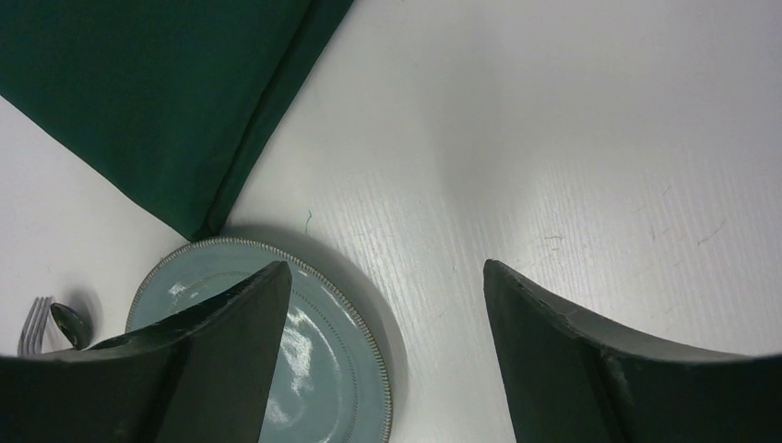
> With the gripper at the image centre, which of its sides is more likely to bump the spoon at (74, 327), left or right?
left
> With the camera turning rightward, would whatever is at the centre of the current view leave the shot earlier or later than the fork at (30, 339)?
later
> As a diptych made by cutting this image in two, which panel shows the spoon at (74, 327), left or right?
left
